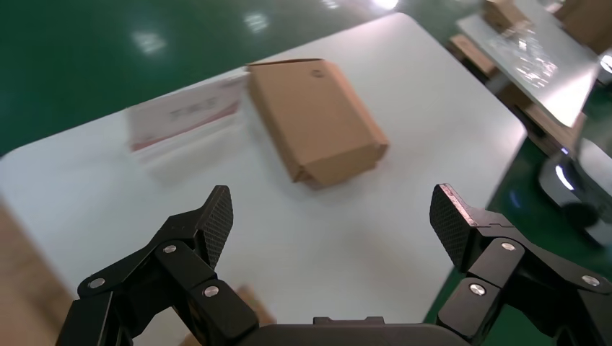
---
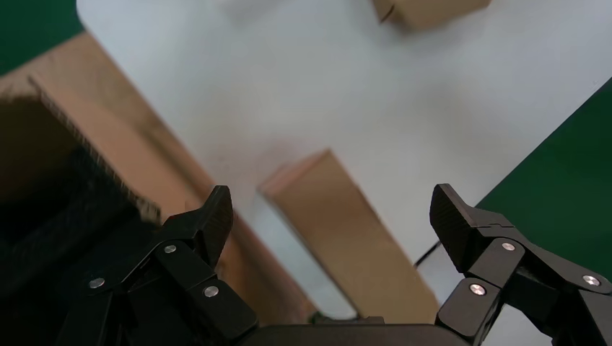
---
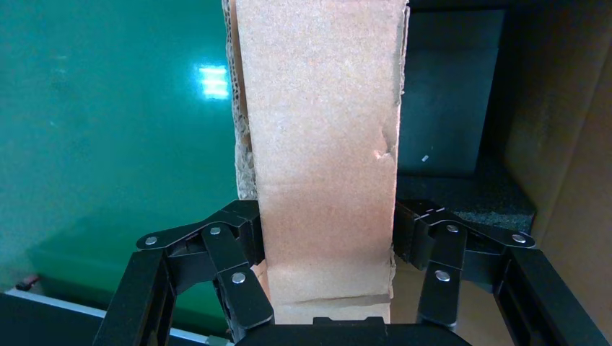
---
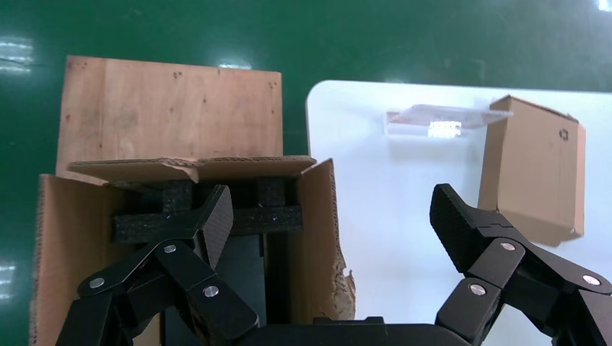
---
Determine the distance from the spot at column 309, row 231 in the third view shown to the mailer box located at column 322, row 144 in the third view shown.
3.8 cm
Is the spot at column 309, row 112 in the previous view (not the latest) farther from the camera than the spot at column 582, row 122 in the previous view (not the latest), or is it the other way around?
the spot at column 582, row 122 in the previous view (not the latest)
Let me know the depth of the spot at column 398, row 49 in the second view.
47.4 cm
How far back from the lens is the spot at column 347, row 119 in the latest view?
59.5 cm
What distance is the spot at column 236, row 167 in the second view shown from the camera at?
43.3 cm
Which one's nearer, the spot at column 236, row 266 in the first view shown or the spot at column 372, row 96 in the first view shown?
the spot at column 236, row 266 in the first view shown
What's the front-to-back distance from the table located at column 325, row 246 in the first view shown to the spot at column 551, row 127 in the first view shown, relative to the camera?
142.4 cm
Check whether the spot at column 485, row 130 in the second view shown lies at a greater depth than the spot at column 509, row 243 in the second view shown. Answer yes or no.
yes
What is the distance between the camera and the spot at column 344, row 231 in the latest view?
55.7 cm
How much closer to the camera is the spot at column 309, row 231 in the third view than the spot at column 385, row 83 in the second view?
33.8 cm
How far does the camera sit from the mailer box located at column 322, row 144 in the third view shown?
11.9 cm
